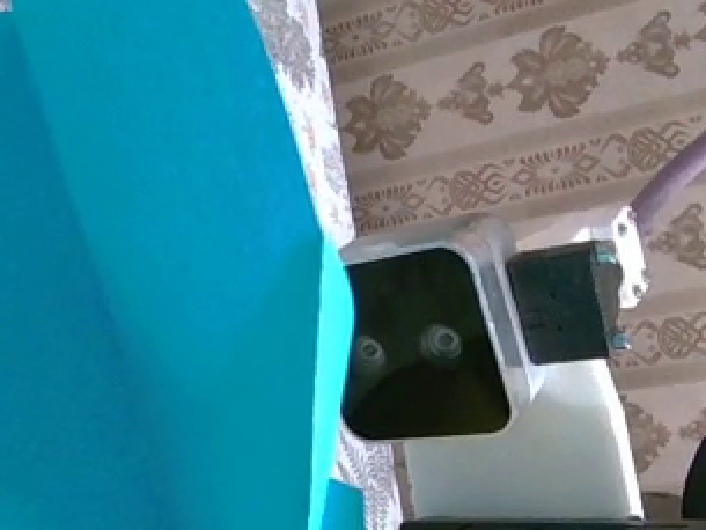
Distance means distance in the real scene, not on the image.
As the crow flies, the spot at pixel <140, 126> to the spot at pixel <84, 422> is 5.6 centimeters.
Relative to the camera, the spot at pixel <612, 38> sits at a depth of 69.9 centimeters.
Out of the spot at pixel <119, 329> and the spot at pixel <202, 140>, the one further from the camera is the spot at pixel <119, 329>.
The camera sees the spot at pixel <149, 100> at a depth of 14.3 centimeters.
